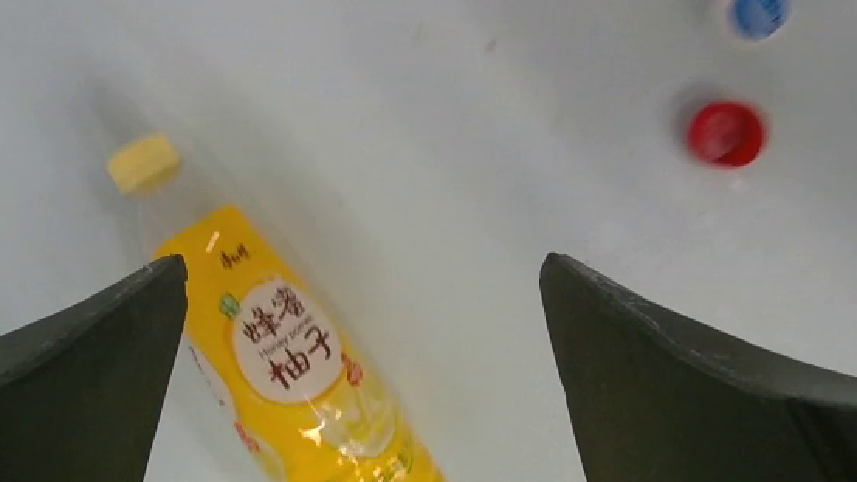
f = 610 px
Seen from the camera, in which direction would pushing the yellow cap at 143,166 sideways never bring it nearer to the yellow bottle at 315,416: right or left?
left
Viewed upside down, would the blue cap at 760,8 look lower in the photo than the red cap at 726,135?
yes
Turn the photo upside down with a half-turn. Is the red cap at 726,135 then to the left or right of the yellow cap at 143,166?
left
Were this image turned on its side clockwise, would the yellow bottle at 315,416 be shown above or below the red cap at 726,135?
above
